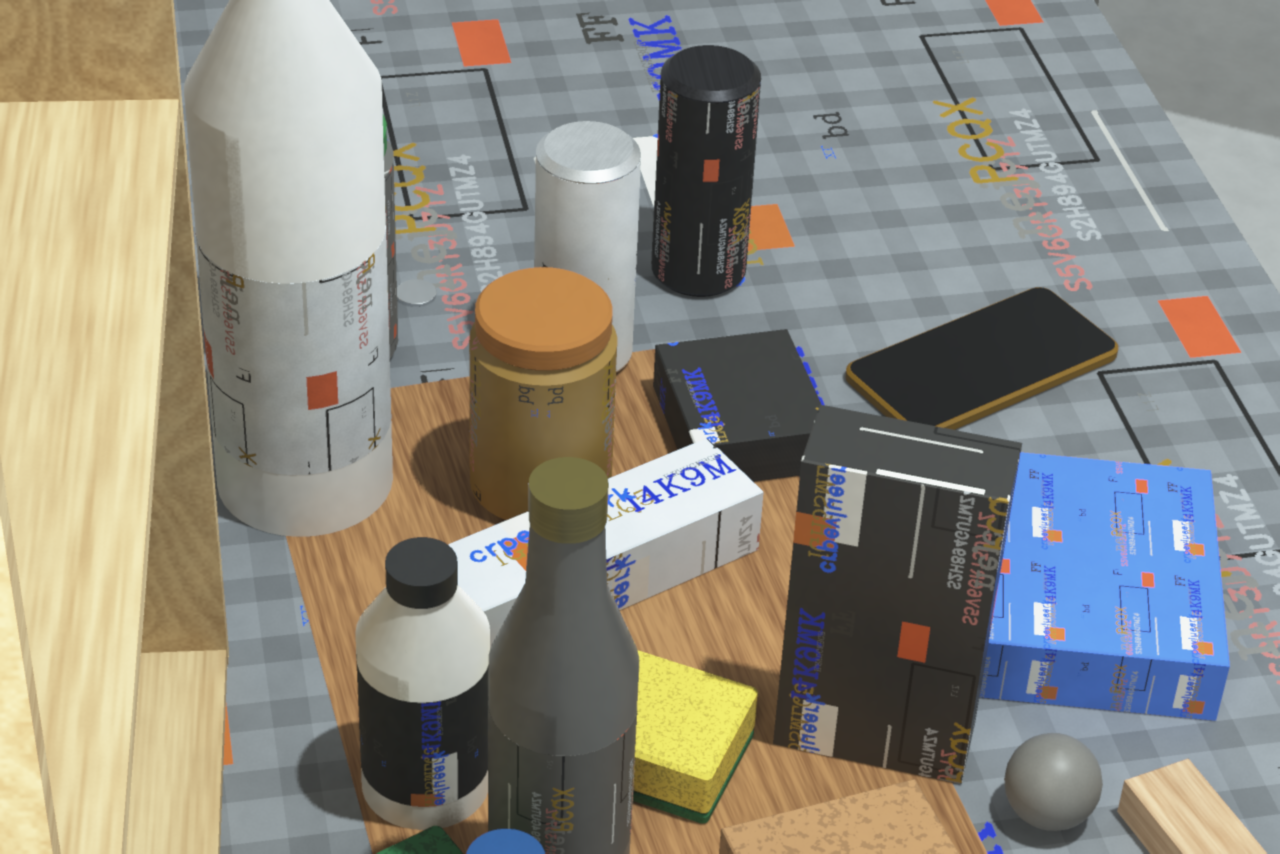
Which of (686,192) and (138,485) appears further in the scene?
(686,192)

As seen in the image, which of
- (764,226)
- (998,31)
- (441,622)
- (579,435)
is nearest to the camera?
(441,622)

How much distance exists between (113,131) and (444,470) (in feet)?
1.216

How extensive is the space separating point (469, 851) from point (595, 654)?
3.54 inches

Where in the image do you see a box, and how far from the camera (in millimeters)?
(1110, 590), 1251 millimeters

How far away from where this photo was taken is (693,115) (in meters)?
1.396

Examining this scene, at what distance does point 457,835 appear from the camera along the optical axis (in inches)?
45.99

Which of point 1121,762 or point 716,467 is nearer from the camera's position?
point 1121,762

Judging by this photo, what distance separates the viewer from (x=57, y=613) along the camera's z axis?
0.822 meters

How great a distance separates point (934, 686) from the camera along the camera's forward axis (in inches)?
45.99

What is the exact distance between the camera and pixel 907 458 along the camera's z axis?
1.111 meters

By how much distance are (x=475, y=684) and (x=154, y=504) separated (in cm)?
16.9

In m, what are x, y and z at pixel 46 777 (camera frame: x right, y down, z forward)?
(-0.131, 0.078, 0.592)

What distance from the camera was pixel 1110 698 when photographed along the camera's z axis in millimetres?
1236

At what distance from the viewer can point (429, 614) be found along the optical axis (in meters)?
1.106

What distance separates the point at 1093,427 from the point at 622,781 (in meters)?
0.429

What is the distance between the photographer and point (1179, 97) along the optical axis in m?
3.235

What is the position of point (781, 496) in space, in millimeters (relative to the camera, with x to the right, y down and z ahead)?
(71, 35, 1349)

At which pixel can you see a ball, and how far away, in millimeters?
[1053, 781], 1156 millimeters
